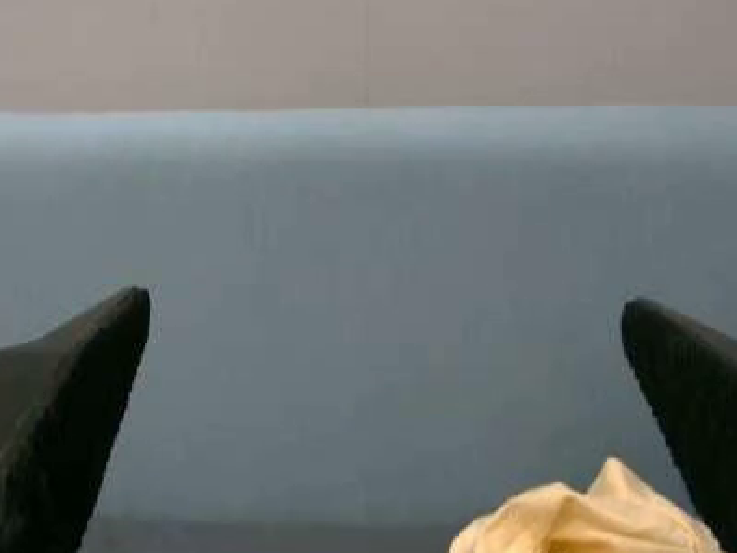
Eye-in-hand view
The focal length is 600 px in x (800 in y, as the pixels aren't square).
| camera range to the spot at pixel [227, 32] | 80 centimetres. |
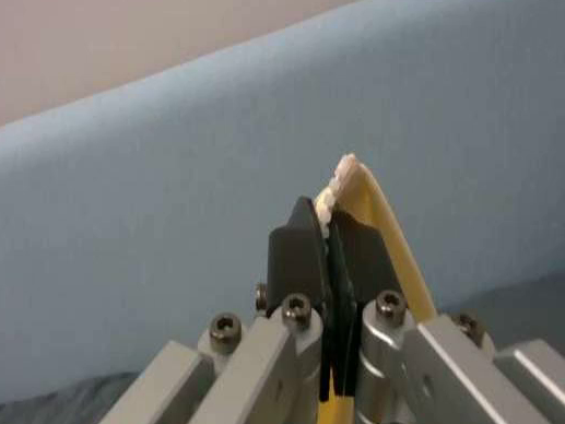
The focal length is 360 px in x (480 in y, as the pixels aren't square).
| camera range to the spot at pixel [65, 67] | 63 centimetres. |
